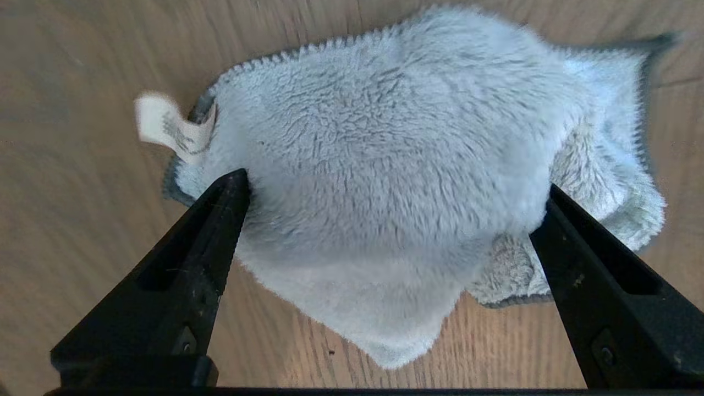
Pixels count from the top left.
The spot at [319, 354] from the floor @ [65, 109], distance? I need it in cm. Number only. 16.5
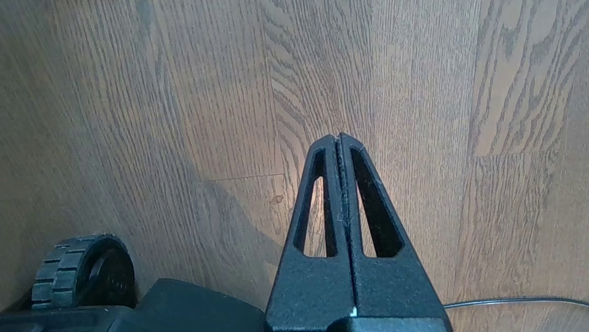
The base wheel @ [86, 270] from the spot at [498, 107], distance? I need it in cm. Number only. 56.8
